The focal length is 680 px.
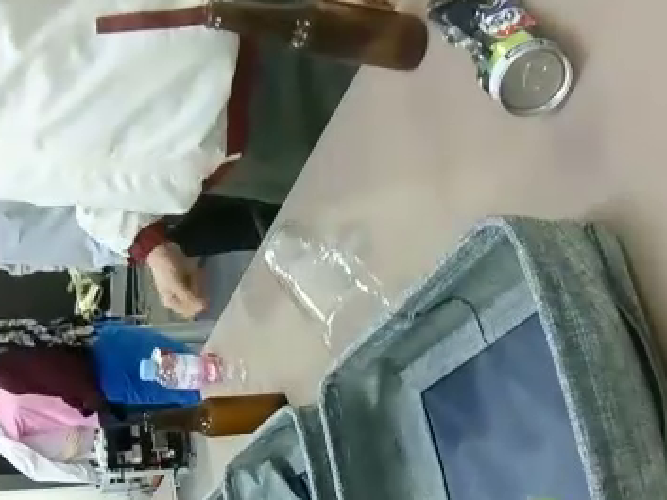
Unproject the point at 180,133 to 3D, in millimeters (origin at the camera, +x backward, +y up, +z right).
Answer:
(-833, 149, -189)

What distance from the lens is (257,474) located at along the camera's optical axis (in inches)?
33.08

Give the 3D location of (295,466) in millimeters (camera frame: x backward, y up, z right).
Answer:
(-836, -275, -48)

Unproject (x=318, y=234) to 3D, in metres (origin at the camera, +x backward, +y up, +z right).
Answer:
(-0.816, 0.018, -0.018)

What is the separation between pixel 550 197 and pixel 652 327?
124 mm

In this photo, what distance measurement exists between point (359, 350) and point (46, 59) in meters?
0.524

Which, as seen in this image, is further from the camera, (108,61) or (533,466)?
(108,61)

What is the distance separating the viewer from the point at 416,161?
0.616 metres

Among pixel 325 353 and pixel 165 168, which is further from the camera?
pixel 165 168

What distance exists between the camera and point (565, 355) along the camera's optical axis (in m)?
0.323

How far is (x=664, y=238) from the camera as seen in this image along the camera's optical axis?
1.197 feet

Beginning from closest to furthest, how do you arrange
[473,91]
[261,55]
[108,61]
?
[473,91] → [108,61] → [261,55]

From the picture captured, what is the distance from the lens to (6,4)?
2.344 ft

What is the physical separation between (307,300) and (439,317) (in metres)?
0.364

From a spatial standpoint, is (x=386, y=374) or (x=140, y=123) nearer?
(x=386, y=374)

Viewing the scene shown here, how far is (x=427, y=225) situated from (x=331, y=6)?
209mm

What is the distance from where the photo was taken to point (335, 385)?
1.877 ft

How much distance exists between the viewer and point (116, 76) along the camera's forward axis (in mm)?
784

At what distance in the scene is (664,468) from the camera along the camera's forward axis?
315 millimetres

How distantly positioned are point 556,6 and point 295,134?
52.1 centimetres

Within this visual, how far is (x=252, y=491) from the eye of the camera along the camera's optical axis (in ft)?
2.746

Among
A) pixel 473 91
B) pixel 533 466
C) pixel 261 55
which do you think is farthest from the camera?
pixel 261 55

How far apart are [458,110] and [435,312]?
0.586 ft
